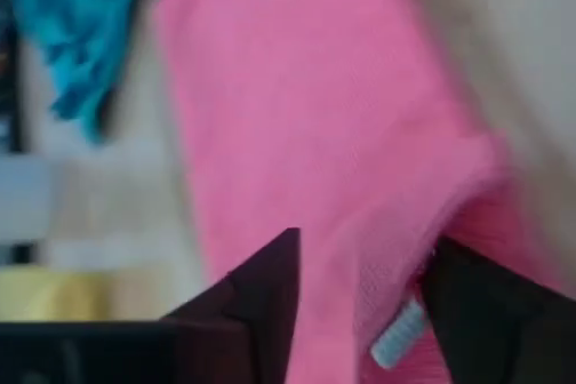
Looking down the gripper's axis, the fingertips are behind the blue towel at (73,7) by 26.1 cm.
The left/right gap between the gripper fingers and the blue towel at (73,7) measures 23.6 cm to the left.
The gap from the gripper tips to the pink towel at (358,114) is around 5.5 cm.
In the gripper's camera frame, the direction toward the blue towel at (73,7) is up.
